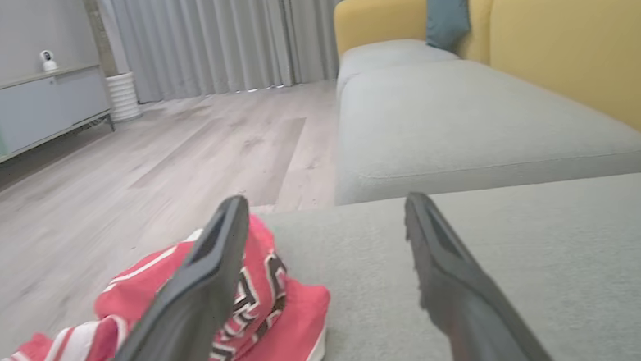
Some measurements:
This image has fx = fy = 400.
the garment located at (267, 318) or the spot at (123, 189) nearer to camera
Answer:
The garment located at (267, 318)
Which one's further back, the spot at (70, 71) or the spot at (556, 88)?
Answer:
The spot at (70, 71)
Report the depth value at the spot at (51, 34). [m]
Answer:
2.86 m
I'd like the distance from the camera to the spot at (42, 177). [m]
Answer:
2.13 m
Which is nearest the camera out of the spot at (167, 220) and the spot at (144, 44)?
Answer:
The spot at (167, 220)
